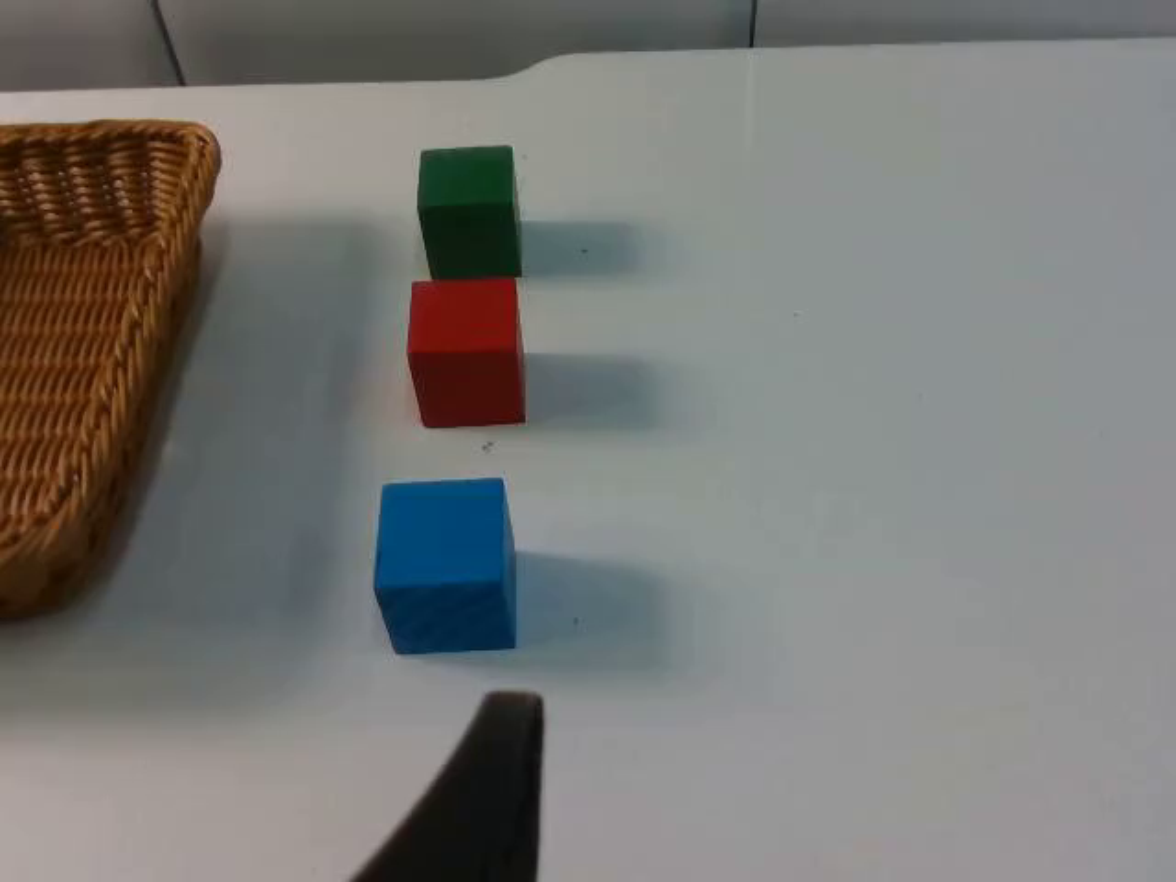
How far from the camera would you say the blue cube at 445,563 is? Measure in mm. 416 mm
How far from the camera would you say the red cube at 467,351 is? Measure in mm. 493 mm
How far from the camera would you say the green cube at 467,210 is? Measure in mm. 567 mm
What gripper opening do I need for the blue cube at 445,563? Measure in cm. 5.0 cm
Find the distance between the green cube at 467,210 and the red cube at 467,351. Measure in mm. 109 mm
